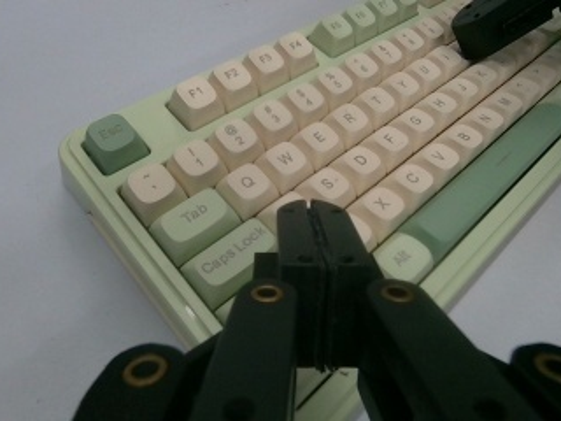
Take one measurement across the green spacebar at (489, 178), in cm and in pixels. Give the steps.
True size ≈ 1.6 cm
Endpoints: (474, 163), (502, 191)
Size in pixels = sqrt((502 - 474)^2 + (191 - 163)^2) = 40 px
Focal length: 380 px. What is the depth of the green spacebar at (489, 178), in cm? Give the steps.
Depth = focal length * true size / size in pixels = 380 * 1.6 / 40 = 15.2 cm
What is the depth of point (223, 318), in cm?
11.8
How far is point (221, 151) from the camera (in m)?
0.147
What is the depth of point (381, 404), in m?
0.065
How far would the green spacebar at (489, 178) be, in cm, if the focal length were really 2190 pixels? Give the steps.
Depth = focal length * true size / size in pixels = 2190 * 1.6 / 40 = 87.6 cm
